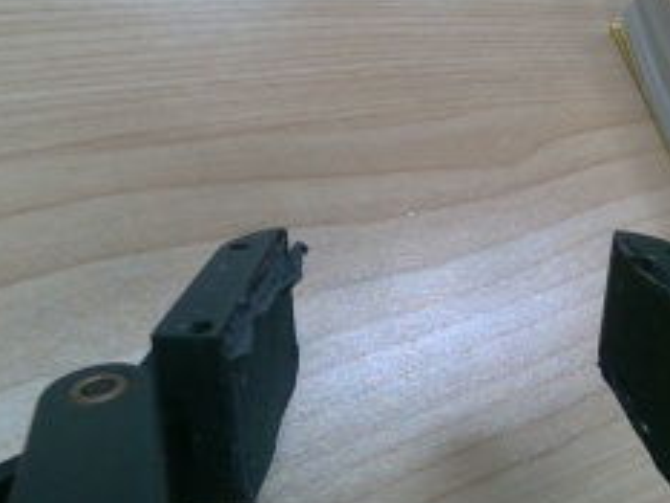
relative depth the point at column 297, row 47 wrt the point at column 484, row 458 (centimeters): 5
the point at column 381, row 403 camera distance (centimeters): 12
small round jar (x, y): Not in view.
the table at column 234, row 116 depth (from camera) (centimeters): 15
